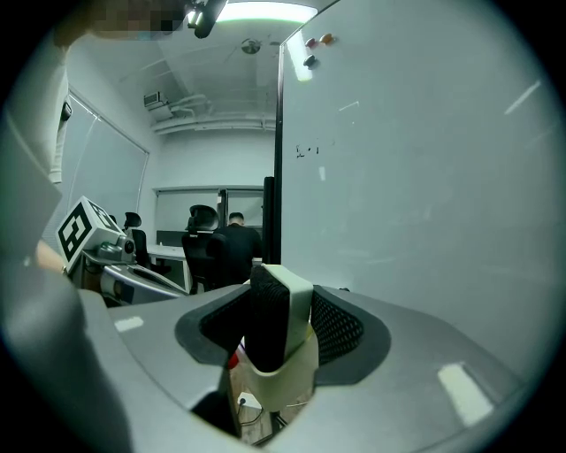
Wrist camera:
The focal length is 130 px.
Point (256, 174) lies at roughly 2.11 meters from the camera.
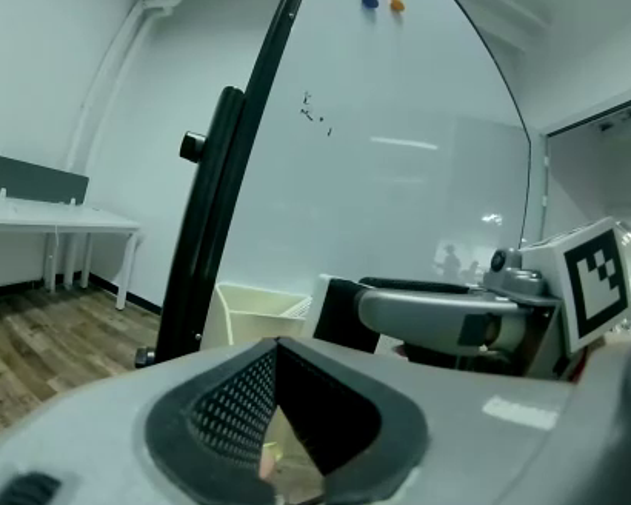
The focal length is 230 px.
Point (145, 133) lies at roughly 1.41 meters from the camera.
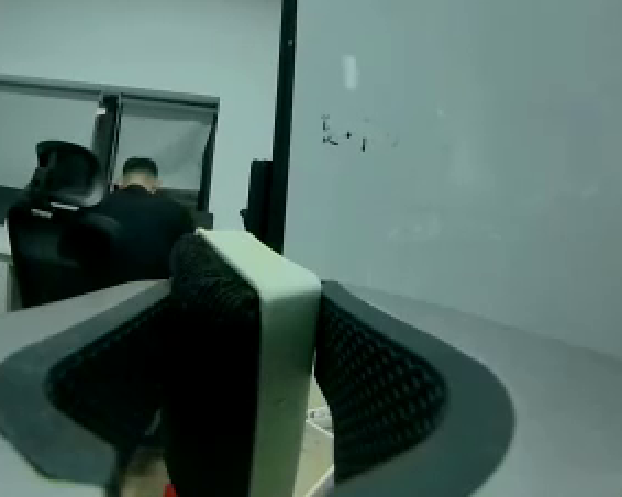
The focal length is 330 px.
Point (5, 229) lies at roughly 1.49 meters from the camera.
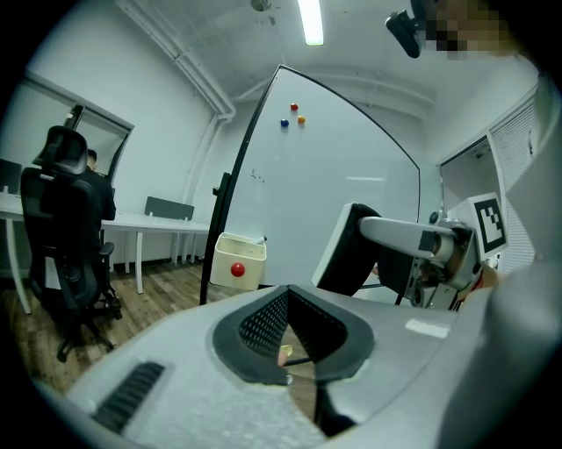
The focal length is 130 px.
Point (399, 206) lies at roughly 0.62 meters from the camera.
